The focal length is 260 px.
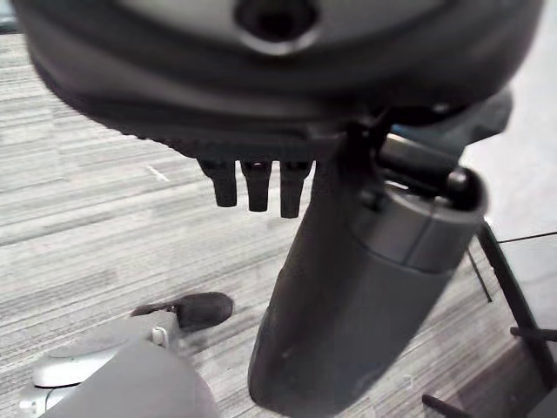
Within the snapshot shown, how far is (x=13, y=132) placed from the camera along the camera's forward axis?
0.578 metres

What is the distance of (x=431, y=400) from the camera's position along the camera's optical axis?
65.8 centimetres

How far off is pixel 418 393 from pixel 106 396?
0.757m

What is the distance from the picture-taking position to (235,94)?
0.154 ft

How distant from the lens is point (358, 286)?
6.3 cm

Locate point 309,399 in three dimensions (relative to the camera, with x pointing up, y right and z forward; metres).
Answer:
(-0.064, 0.011, 0.094)

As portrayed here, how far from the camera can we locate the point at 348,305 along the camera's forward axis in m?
0.067

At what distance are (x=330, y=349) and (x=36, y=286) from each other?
0.669 metres

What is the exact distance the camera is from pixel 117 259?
0.566 meters

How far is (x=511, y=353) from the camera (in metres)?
0.782

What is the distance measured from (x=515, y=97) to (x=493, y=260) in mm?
478

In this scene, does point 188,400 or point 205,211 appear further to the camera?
point 205,211

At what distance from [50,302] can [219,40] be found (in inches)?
26.65

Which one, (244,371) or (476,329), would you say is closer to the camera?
(244,371)

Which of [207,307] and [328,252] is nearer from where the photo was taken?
[328,252]

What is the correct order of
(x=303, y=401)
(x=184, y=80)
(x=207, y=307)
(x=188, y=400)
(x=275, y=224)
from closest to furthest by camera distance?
(x=184, y=80) < (x=303, y=401) < (x=188, y=400) < (x=207, y=307) < (x=275, y=224)

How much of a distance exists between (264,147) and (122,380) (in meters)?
0.199

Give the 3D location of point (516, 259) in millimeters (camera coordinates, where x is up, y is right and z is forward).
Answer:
(-117, 690, 766)

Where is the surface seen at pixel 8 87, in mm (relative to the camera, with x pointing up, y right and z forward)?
(310, -634, 600)

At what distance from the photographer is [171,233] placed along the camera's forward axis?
606mm

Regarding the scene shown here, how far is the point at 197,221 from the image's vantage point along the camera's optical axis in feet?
2.061

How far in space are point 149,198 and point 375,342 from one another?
63.9 cm

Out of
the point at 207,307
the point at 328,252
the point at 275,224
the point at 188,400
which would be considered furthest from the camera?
the point at 275,224
